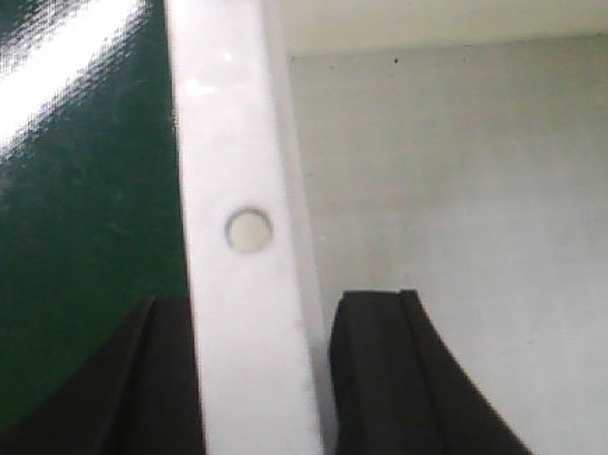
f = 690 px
Range to the spot at x=304, y=246, in centimetres?
Answer:
10.3 centimeters
Which is the more distant of the spot at x=108, y=186 and the spot at x=7, y=438?
Answer:
the spot at x=108, y=186
Depth-wise, the spot at x=453, y=16 or the spot at x=418, y=447: which comes first?
Answer:
the spot at x=418, y=447
Distance of the spot at x=288, y=108 from the lens, in centimetres?
Answer:
11.2 centimeters
How far is the spot at x=274, y=105 from where the picture was taken, in centimetres?
Answer:
10.8 centimeters
